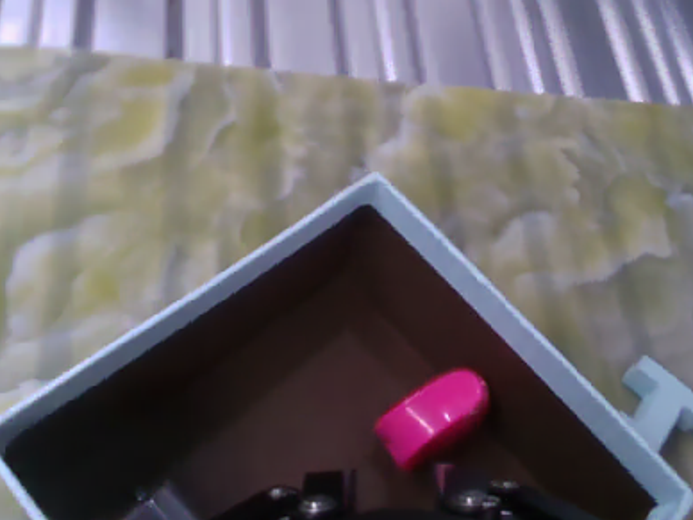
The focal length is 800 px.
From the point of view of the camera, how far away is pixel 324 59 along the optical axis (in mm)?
396

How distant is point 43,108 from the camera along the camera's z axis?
1.152ft

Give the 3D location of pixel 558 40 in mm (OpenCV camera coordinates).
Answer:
(116, -121, 437)

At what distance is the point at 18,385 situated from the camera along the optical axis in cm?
29.2

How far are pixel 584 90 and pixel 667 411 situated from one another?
0.607 ft

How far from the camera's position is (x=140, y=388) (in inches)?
10.60

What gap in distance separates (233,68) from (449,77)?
0.354ft

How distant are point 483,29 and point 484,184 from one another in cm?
10.5

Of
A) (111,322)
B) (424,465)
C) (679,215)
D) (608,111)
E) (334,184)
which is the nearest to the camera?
(424,465)

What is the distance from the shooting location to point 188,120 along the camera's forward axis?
361 mm

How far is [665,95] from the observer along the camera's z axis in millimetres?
430

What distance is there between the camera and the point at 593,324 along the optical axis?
0.35 meters

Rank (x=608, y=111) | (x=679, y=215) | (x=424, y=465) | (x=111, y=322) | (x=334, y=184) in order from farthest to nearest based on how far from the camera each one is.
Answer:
(x=608, y=111) → (x=679, y=215) → (x=334, y=184) → (x=111, y=322) → (x=424, y=465)

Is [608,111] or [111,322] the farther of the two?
[608,111]

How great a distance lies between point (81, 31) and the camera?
0.38 metres

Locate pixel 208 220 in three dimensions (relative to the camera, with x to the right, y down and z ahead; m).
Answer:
(-0.057, -0.016, 0.338)

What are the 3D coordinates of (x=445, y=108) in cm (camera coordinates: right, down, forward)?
(4.9, -7.5, 39.4)

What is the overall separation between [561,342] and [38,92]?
0.25 metres

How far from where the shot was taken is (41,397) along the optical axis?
220 mm

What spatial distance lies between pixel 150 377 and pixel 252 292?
4.2 centimetres

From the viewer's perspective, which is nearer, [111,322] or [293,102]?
[111,322]
